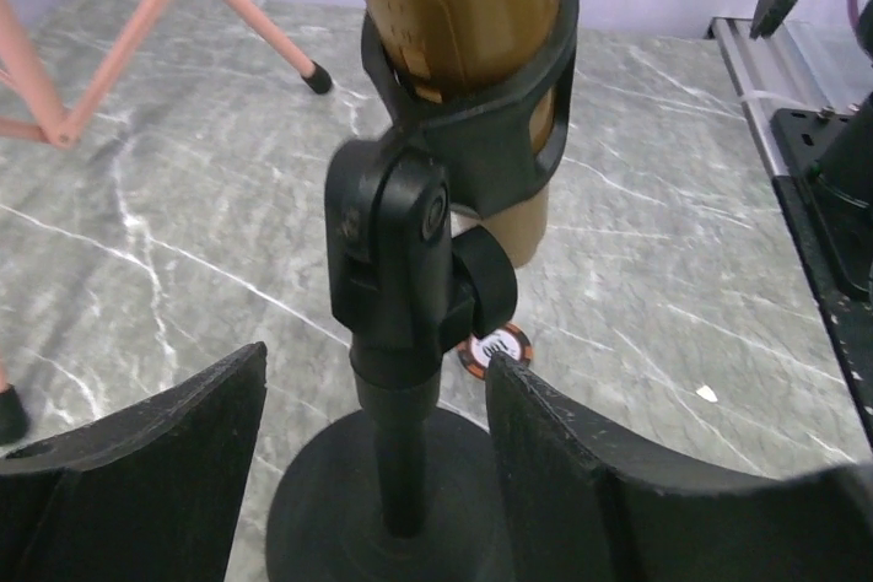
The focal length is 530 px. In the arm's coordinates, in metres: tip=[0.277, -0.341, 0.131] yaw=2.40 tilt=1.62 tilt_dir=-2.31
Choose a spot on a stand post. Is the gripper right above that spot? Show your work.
Stand post: at (399, 424)
Spot straight below the gripper: (374, 360)
Error right in the image ≈ 0.007 m
Error up in the image ≈ -0.018 m
Image right, in the arm's axes = (cos(yaw), sin(yaw)) = (cos(2.40), sin(2.40)) = (-0.737, 0.675)
Image up, in the arm's axes = (-sin(yaw), cos(yaw)) = (-0.675, -0.737)
Move = error right · image right + error up · image up = 0.007 · (-0.737, 0.675) + (-0.018) · (-0.675, -0.737) = (0.007, 0.018) m
New position = tip + move = (0.277, -0.341) + (0.007, 0.018) = (0.284, -0.323) m
Length of the move = √(0.007² + 0.018²) = 0.019 m
Lined up (within 0.02 m)? 0.019 < 0.02, so yes
